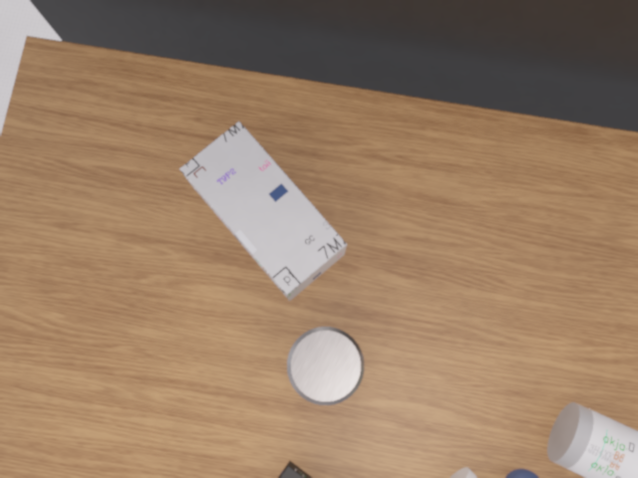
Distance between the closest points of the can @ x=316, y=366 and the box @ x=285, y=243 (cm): 4.3 centimetres
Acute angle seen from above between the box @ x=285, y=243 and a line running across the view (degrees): 49°
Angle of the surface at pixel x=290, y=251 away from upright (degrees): 90°
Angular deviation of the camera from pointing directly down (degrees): 10°
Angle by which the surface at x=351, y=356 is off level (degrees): 0°
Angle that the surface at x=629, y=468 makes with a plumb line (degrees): 78°
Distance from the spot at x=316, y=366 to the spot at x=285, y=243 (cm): 13.3 centimetres
